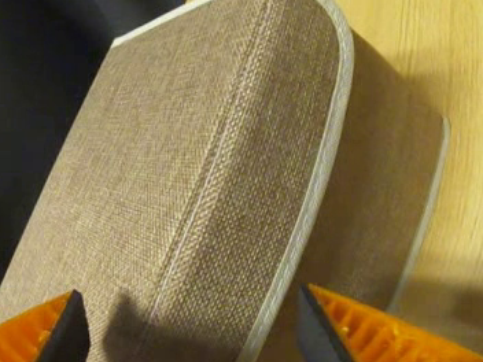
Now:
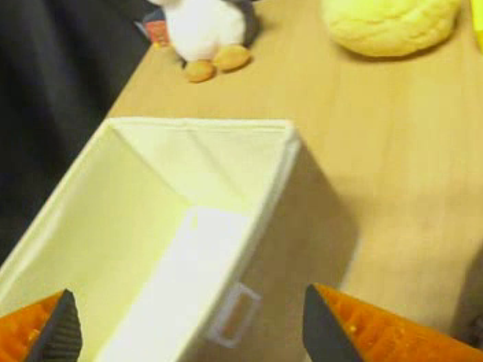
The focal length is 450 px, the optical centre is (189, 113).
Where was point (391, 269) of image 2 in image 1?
[482, 166]
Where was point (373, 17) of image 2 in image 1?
out of view
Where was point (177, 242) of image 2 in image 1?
hidden
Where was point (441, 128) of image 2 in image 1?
out of view
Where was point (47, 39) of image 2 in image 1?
out of view
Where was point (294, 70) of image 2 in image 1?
out of view
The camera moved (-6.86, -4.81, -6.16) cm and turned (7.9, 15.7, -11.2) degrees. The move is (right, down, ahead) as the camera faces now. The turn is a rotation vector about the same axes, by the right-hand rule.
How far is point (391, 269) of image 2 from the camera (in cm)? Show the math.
Same point in image 1: (482, 166)
Lens distortion: too large to triangulate
Depth ≈ 32.7 cm
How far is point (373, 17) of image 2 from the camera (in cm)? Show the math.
Same point in image 1: out of view, so can't triangulate
Depth ≈ 44.5 cm
